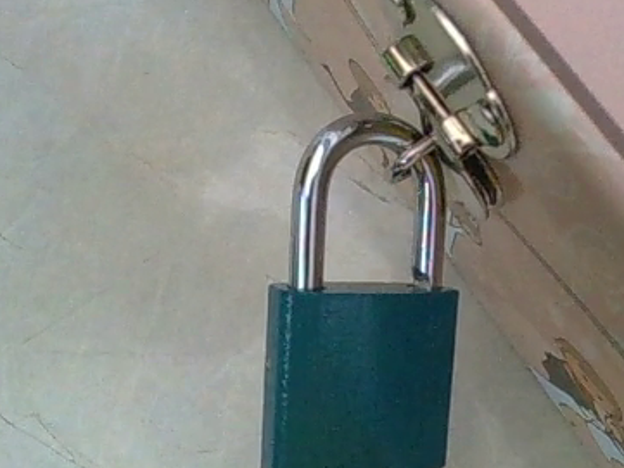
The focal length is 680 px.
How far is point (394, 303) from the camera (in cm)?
8.2
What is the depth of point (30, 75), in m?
0.159
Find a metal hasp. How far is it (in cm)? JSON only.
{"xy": [431, 59], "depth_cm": 7.2}
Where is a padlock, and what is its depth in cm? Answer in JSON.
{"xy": [358, 365], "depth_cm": 8.2}
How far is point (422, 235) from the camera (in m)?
0.087
